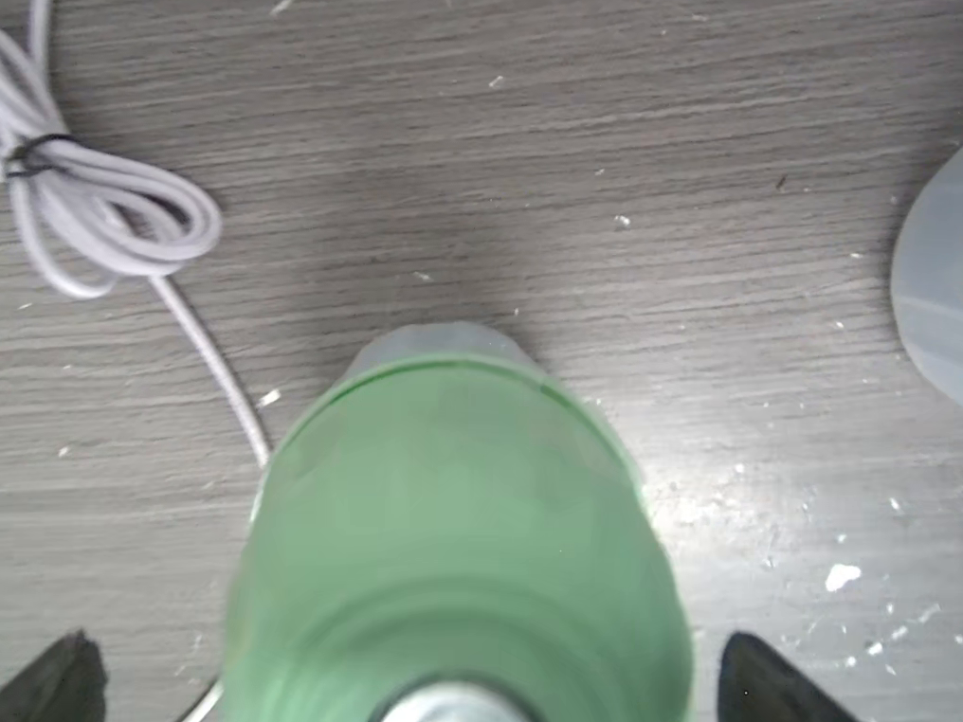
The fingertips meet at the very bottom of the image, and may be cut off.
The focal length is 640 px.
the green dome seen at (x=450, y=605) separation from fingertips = 0.7 inches
